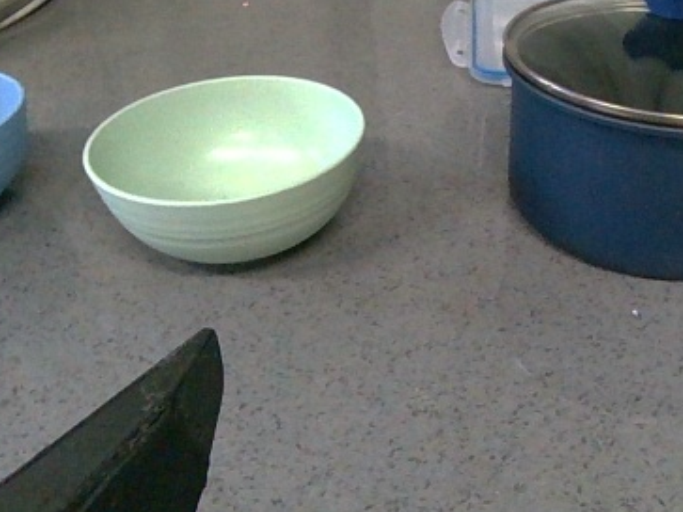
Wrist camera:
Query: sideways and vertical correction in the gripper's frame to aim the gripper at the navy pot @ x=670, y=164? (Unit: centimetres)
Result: 8.2 right, then 8.1 down
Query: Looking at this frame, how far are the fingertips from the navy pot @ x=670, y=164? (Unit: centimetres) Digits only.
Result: 23.1
